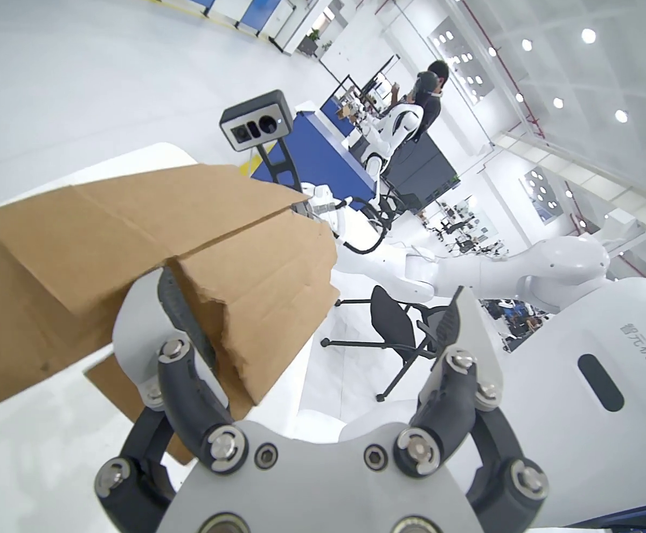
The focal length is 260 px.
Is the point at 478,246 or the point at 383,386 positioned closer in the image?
the point at 383,386

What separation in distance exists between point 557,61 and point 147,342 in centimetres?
652.9

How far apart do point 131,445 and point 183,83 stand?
3.117 meters

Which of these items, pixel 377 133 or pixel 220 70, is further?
pixel 220 70

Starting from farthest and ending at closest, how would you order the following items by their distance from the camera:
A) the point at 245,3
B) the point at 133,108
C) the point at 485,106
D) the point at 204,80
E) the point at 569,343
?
the point at 485,106 → the point at 245,3 → the point at 204,80 → the point at 133,108 → the point at 569,343

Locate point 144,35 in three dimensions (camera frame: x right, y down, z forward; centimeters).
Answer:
(-169.6, -220.1, 230.7)

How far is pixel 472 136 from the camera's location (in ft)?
20.025

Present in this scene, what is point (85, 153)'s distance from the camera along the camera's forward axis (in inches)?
50.14

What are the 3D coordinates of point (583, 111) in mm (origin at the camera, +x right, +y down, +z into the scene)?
(4513, -2697, 4176)

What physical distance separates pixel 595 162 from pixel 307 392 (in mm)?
6785

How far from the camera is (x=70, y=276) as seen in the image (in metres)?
0.087

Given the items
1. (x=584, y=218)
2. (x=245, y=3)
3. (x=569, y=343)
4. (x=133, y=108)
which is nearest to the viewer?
(x=569, y=343)

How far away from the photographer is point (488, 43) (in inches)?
203.46

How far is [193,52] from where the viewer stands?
2.877 m

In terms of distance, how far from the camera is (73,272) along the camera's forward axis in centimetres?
8.8

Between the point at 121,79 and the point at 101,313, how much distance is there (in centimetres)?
256.5

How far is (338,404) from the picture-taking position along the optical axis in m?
1.499

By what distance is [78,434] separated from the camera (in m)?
0.268

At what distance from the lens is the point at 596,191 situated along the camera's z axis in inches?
167.98

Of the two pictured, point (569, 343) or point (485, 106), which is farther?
point (485, 106)

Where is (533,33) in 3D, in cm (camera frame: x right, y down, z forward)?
(354.8, -394.4, 405.4)

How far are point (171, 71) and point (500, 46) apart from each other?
20.630ft

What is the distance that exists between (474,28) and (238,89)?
5322mm
